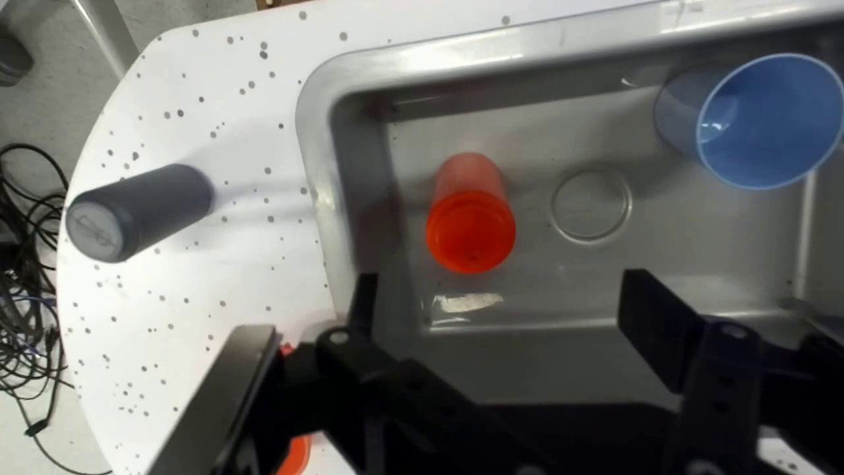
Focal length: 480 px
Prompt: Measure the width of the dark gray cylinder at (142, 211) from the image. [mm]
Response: 28 millimeters.

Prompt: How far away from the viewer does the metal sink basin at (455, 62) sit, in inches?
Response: 7.1 inches.

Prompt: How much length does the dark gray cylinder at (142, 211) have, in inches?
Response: 2.3 inches.

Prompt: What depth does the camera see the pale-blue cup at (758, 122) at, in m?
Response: 0.195 meters.

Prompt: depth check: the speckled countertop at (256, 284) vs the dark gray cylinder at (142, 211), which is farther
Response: The speckled countertop.

